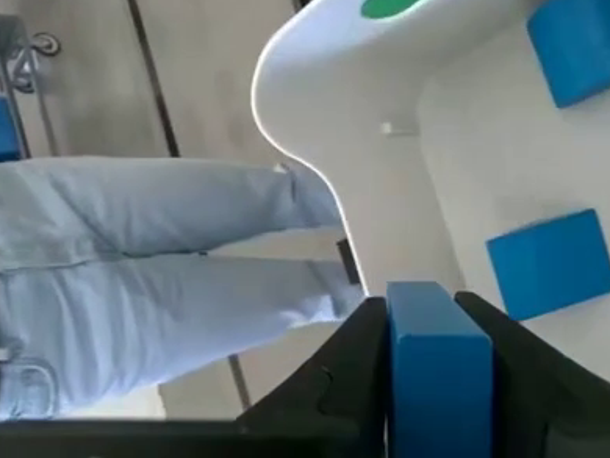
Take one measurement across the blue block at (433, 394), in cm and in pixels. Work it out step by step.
Actual size ≈ 1.4 cm
Edges: (391, 395), (493, 393)
Size in the image = √((493 - 391)² + (395 - 393)²) = 102 px
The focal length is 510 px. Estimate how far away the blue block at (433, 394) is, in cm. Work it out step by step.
Depth = focal length × actual size / size in the image = 510 × 1.4 / 102 = 7.0 cm
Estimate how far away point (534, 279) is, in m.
0.18
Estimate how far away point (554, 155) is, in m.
0.18
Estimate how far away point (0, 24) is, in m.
2.42
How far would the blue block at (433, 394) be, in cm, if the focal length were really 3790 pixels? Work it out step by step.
Depth = focal length × actual size / size in the image = 3790 × 1.4 / 102 = 52.0 cm
